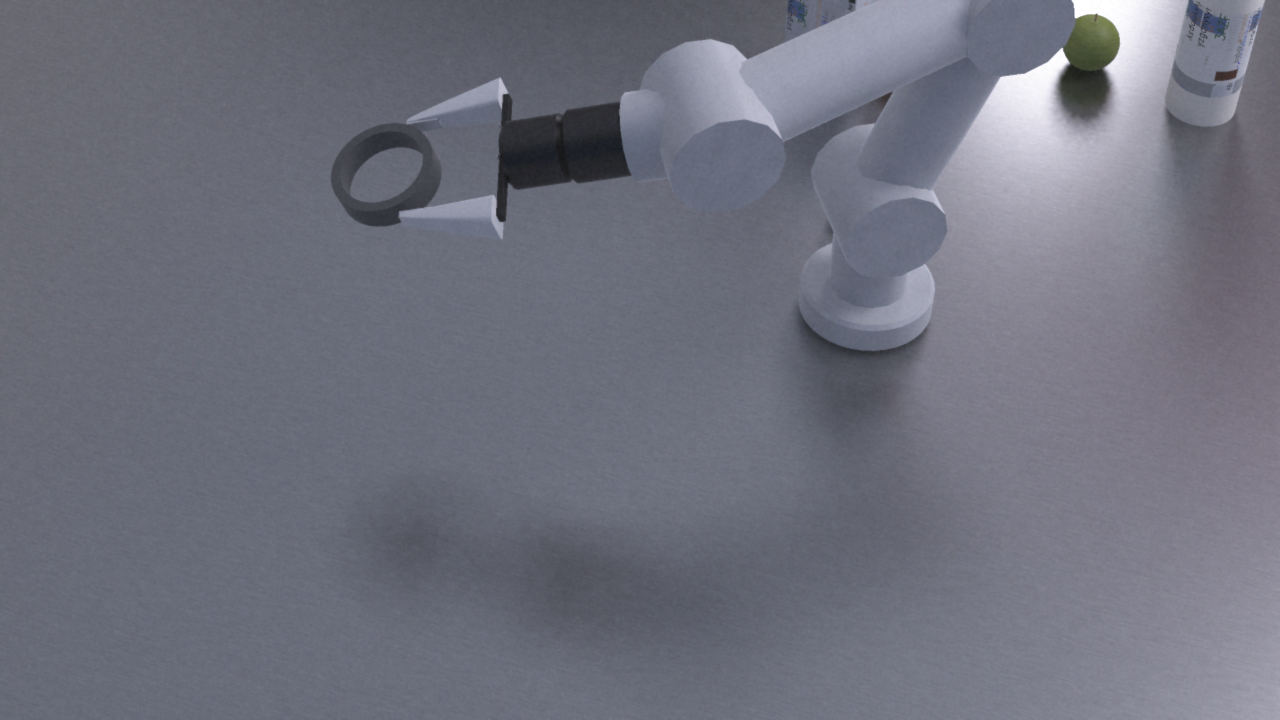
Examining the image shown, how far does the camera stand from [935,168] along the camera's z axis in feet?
6.886

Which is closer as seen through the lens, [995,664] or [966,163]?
[995,664]

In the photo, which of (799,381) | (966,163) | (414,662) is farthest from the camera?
(966,163)

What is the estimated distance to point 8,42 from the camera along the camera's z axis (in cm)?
252.5

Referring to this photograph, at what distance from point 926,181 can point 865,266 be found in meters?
0.100

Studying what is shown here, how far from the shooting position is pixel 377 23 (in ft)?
8.411

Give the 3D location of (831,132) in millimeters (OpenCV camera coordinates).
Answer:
(205, -244, 2448)

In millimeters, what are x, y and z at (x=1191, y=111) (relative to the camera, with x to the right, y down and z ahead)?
(594, -268, 2460)

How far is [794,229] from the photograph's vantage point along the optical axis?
92.07 inches

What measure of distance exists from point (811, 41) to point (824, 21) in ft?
1.680

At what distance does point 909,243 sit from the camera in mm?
2134

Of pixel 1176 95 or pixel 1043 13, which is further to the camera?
pixel 1176 95

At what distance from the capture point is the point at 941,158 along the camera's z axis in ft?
6.862

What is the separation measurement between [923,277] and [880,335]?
0.085m

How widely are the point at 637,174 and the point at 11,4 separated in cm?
98.3

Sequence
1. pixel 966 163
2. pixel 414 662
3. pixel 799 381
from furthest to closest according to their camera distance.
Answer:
1. pixel 966 163
2. pixel 799 381
3. pixel 414 662

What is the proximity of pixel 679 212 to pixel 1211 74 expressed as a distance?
588 mm

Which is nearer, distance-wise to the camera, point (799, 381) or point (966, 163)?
point (799, 381)

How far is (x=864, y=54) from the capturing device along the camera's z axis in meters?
1.937

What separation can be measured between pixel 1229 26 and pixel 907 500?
2.185ft

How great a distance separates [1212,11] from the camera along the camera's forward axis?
7.767 feet

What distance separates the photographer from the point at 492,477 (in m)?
2.093

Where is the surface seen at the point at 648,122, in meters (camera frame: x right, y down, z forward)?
(0.007, -0.199, 1.910)
